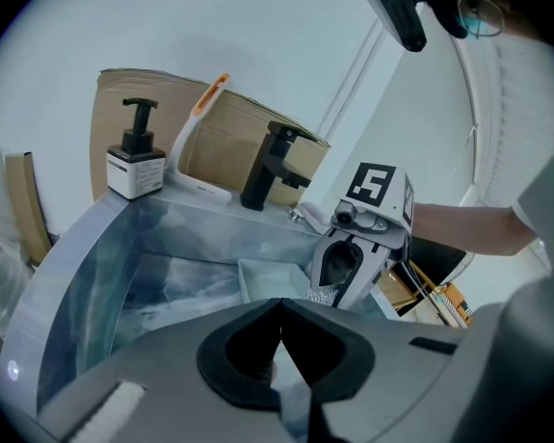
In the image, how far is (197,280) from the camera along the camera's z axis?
0.250 metres

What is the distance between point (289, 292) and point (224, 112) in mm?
425

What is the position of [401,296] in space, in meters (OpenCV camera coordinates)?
(0.640, 0.375, 0.558)

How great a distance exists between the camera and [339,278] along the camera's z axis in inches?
7.59

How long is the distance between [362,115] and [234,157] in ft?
1.257

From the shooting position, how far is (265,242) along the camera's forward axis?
307 millimetres

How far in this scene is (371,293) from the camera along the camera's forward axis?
0.234 metres

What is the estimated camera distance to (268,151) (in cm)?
24.1

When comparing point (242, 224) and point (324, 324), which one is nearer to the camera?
point (324, 324)

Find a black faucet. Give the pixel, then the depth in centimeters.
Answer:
[270, 165], 20.9 centimeters

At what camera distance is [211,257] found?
292 mm

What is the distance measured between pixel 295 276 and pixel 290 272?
0.018m

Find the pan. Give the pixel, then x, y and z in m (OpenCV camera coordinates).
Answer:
[264, 275], at (-0.029, 0.128, 0.325)

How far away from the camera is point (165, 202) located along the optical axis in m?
0.200

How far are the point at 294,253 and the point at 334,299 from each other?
0.208m

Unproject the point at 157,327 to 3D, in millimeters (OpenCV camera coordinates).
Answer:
(-177, 155, 146)

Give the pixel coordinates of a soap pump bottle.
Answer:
(135, 161)

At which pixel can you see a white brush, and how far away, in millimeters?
[183, 138], 211 millimeters

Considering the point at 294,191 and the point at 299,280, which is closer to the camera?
the point at 299,280

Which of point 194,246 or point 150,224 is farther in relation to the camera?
point 194,246

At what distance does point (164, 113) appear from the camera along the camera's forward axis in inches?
8.83
